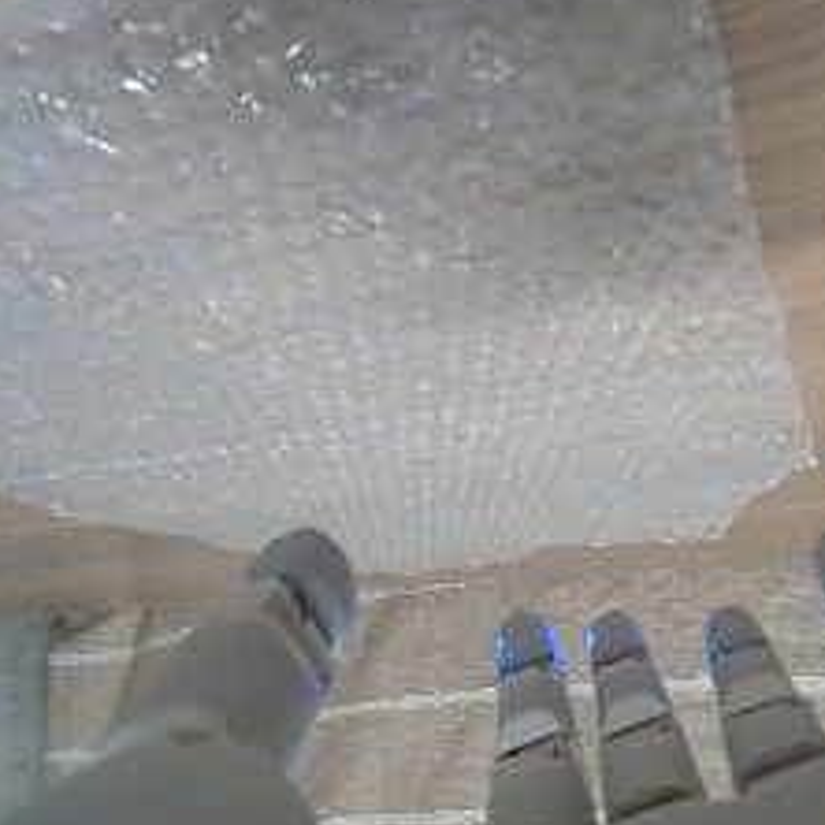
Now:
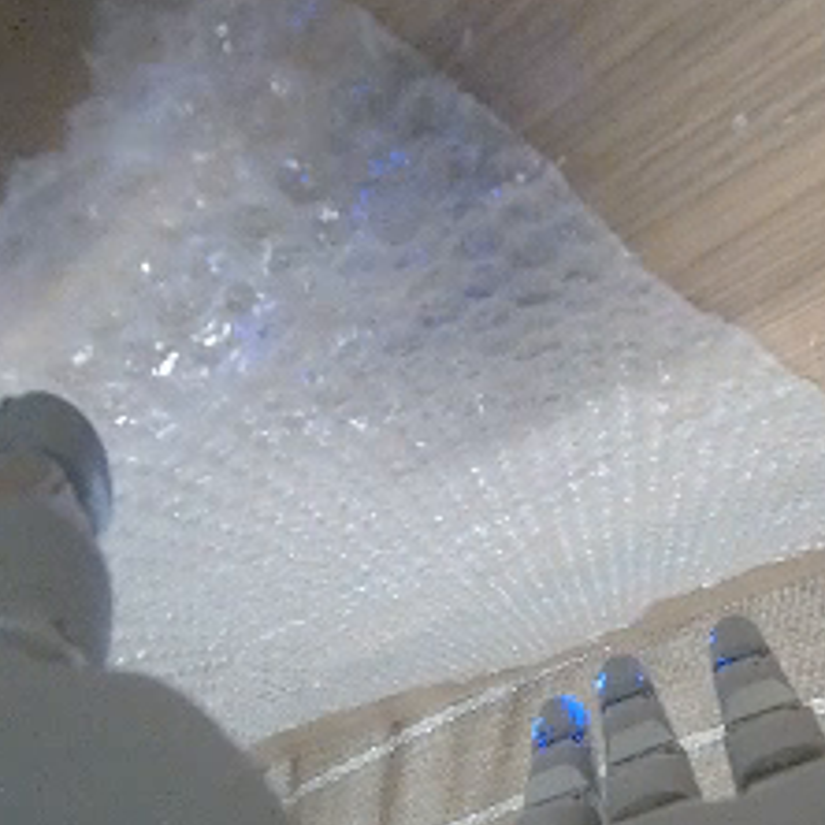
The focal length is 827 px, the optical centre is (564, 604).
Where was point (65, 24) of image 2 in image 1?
out of view
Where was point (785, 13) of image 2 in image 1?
out of view
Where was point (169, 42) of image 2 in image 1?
out of view
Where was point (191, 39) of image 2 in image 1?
out of view
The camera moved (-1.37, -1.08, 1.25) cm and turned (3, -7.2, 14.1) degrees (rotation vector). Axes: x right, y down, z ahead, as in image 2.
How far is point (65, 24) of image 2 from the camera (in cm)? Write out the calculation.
In image 1: out of view, so can't triangulate
Depth by eye ~ 10.3 cm
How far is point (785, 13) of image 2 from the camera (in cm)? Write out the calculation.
In image 1: out of view, so can't triangulate
Depth by eye ~ 12.9 cm
